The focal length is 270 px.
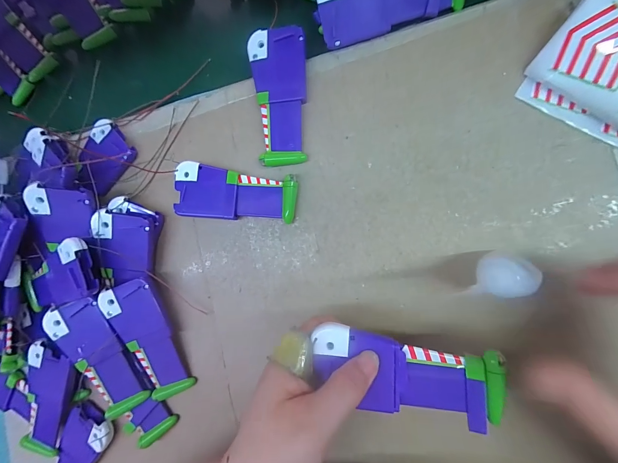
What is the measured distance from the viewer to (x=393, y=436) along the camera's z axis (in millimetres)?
252

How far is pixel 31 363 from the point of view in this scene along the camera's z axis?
281 millimetres

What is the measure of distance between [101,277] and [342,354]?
240 millimetres

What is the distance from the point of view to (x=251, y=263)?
0.263m

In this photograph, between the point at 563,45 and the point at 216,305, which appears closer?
the point at 563,45

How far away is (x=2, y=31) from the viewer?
312 mm

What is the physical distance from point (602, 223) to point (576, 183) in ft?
0.111

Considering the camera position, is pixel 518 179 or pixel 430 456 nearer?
pixel 518 179

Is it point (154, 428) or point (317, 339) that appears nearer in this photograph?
point (317, 339)

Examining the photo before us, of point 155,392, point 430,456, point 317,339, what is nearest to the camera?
point 317,339

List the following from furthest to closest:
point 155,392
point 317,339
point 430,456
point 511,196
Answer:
point 155,392
point 430,456
point 511,196
point 317,339

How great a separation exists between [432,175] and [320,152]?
0.323ft

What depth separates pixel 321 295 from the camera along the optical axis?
246mm

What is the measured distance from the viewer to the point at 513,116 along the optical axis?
0.705ft

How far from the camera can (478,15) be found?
0.223m

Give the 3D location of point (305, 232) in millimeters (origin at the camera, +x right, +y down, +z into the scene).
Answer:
(-3, 1, 252)

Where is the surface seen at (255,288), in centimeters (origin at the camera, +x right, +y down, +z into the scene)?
(-5.1, 5.5, 26.1)

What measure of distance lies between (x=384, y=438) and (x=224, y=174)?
287 mm

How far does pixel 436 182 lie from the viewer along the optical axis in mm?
228

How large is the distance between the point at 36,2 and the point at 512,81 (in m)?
0.478

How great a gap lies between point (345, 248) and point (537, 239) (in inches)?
5.81

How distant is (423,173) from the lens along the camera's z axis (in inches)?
9.11

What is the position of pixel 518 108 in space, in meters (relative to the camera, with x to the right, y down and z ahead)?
(0.164, -0.097, 0.214)
